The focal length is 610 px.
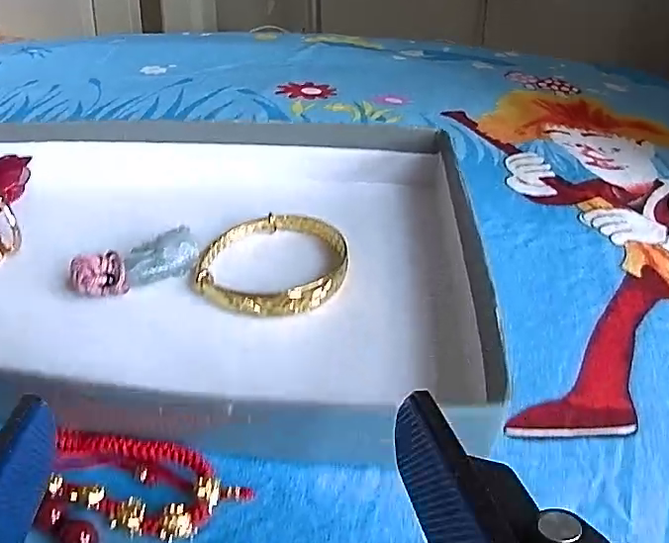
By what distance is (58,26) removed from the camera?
0.90 m

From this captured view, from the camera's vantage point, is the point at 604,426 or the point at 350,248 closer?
the point at 604,426

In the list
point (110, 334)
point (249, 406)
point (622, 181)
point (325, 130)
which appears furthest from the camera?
point (622, 181)

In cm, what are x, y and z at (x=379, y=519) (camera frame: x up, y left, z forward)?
(-7.2, -1.5, 16.8)

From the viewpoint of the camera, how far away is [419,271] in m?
0.26

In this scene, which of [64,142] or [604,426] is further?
[64,142]

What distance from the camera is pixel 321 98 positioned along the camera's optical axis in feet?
1.34

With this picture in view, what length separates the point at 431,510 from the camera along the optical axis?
0.10 metres

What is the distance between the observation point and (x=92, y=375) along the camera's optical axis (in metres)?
0.20

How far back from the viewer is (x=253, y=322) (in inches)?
8.93

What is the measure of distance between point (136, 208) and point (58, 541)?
0.561 ft

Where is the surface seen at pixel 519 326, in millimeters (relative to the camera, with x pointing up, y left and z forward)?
(-22, -74, 236)

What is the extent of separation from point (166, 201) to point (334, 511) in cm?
17.6

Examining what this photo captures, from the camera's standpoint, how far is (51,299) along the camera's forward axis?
230 mm

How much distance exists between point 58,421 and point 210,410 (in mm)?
54

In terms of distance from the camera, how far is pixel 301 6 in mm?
833

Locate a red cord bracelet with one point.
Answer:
[143,472]

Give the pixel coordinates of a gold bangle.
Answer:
(272,264)

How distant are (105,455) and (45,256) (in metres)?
0.12
